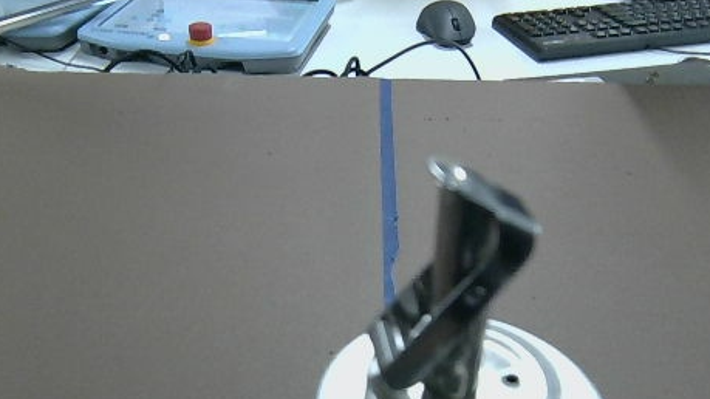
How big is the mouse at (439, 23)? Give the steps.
Physical size ≈ 7.8 cm
Edge pixels: (416, 23), (474, 23)
Apparent size = 474 - 416 = 58 px
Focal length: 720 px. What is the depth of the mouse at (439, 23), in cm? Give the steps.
Distance from the camera = focal length × physical size / apparent size = 720 × 7.8 / 58 = 96.8 cm
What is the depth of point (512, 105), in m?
0.597
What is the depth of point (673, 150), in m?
0.540
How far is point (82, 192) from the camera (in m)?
0.485
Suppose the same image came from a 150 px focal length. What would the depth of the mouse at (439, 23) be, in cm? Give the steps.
Distance from the camera = focal length × physical size / apparent size = 150 × 7.8 / 58 = 20.2 cm
